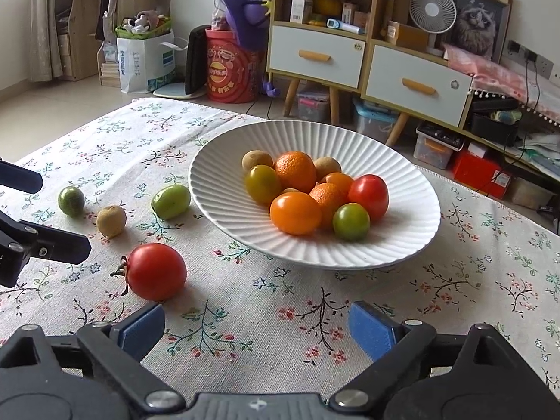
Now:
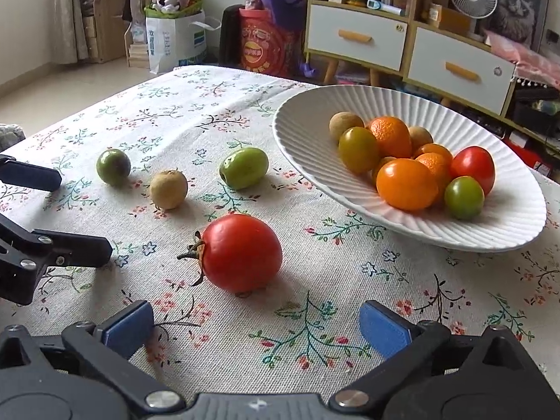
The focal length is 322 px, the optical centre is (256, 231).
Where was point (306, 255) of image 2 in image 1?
[211, 272]
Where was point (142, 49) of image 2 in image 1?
[114, 68]
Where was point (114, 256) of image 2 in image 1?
[69, 273]
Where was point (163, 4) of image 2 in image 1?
[134, 24]
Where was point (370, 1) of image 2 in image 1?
[330, 21]
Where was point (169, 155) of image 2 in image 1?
[117, 189]
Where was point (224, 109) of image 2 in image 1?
[166, 145]
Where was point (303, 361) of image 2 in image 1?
[196, 351]
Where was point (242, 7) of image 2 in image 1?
[208, 27]
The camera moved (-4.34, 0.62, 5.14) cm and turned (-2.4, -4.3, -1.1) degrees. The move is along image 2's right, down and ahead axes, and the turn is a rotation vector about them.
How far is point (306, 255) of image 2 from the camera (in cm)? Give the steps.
Same point in image 1: (211, 272)
Lens distortion: small
With the camera's turn undone = (211, 272) rotated by (2.4, 4.3, 1.1) degrees = (235, 257)
Parallax in x = 235 - 306 = -71 px
Pixels from centre = 235 - 256 = -21 px
Depth = (focal length · move right - pixels from centre · move ahead) / parallax = (322 · (-4.34) - (-21) · 5.14) / (-71) = (-1397.48 - (-107.94)) / (-71) = -1289.54 / (-71) = 18.2 cm
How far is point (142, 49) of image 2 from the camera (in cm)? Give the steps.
Same point in image 1: (114, 68)
Lens distortion: too large to triangulate
Estimated depth ≈ 146.0 cm
